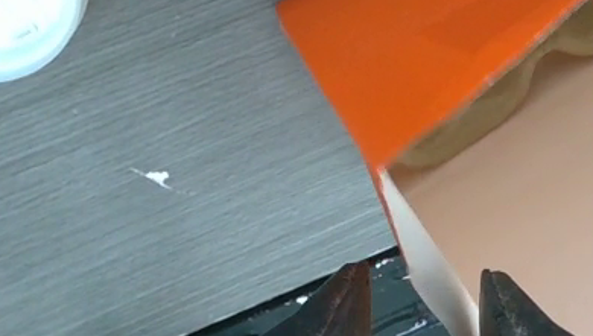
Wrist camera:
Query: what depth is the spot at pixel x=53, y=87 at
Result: 36.8 cm
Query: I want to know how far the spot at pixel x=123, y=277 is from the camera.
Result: 40.8 cm
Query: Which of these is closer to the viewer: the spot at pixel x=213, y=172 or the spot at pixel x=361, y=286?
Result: the spot at pixel x=361, y=286
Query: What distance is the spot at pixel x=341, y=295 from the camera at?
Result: 11.7 cm
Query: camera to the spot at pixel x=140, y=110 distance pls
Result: 37.6 cm
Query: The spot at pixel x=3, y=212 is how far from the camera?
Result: 38.8 cm
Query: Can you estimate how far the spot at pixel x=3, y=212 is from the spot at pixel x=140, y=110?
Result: 9.2 cm
